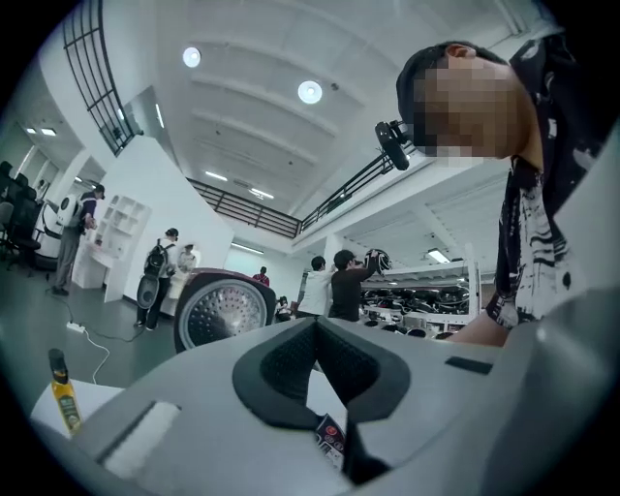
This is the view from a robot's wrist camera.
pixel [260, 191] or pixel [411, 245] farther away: pixel [260, 191]
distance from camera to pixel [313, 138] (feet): 15.2
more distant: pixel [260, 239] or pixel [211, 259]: pixel [260, 239]
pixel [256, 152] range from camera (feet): 17.6
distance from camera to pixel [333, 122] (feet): 13.0
